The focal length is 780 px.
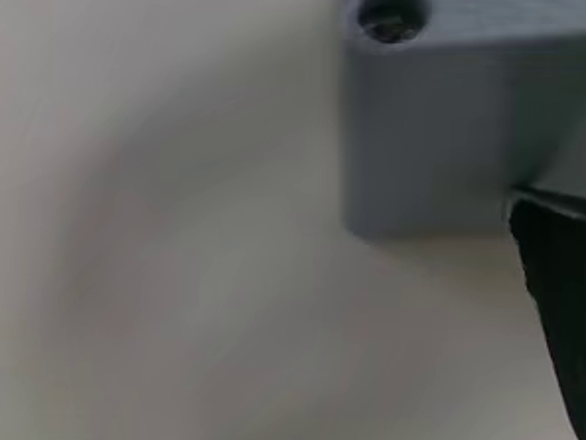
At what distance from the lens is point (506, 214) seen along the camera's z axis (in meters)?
0.11

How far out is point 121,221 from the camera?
12.0 centimetres

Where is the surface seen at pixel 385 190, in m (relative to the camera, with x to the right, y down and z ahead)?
(0.012, -0.004, 0.103)

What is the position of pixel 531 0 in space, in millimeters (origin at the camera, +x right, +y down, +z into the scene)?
(21, -20, 72)

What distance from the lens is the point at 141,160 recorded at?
0.409ft

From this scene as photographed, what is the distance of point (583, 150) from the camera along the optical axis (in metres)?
0.09

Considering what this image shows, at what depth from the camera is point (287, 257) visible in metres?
0.12

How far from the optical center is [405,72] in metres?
0.08

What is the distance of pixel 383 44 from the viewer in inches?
2.91

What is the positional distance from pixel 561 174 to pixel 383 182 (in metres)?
0.02

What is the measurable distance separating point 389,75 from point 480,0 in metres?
0.01

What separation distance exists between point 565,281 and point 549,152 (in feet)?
0.05

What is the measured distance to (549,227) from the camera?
9.9 centimetres

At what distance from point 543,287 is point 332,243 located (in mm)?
30

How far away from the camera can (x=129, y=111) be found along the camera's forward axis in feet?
0.42

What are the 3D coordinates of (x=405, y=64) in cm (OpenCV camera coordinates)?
(1.1, -1.5, 7.6)

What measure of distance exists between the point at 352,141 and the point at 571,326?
32 mm
